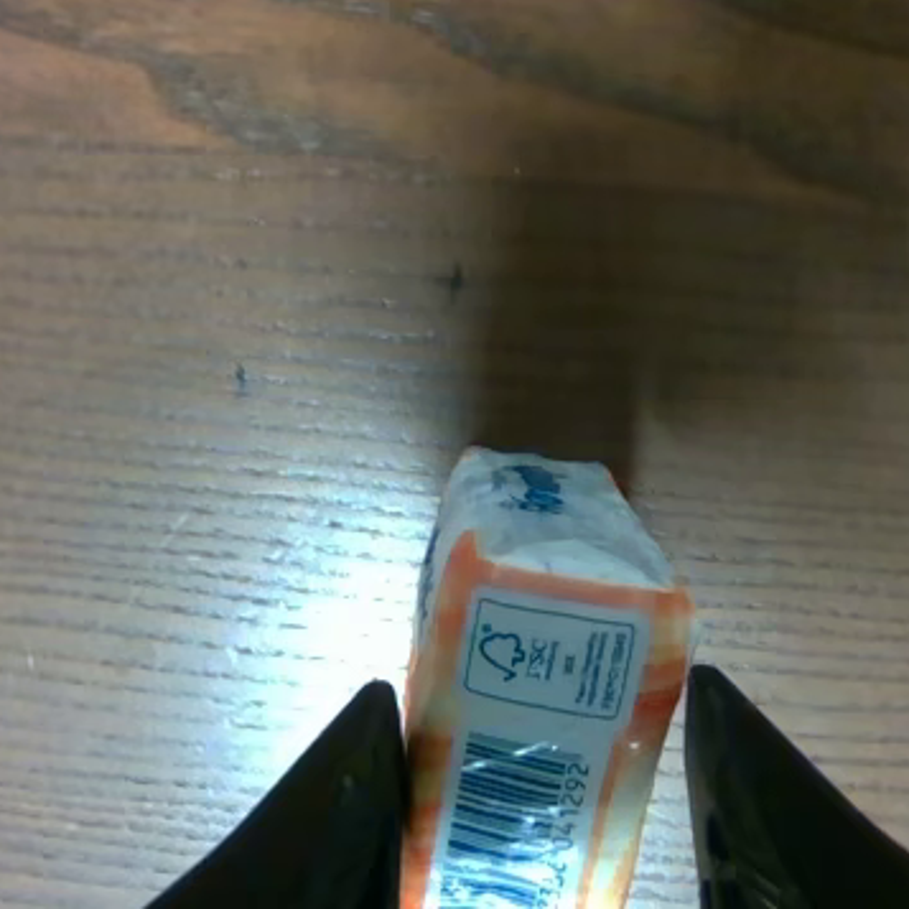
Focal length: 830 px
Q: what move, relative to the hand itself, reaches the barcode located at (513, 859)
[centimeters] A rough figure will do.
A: 0 to the left; 0 down; 1 back
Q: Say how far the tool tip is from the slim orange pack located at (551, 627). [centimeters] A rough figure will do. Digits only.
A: 2
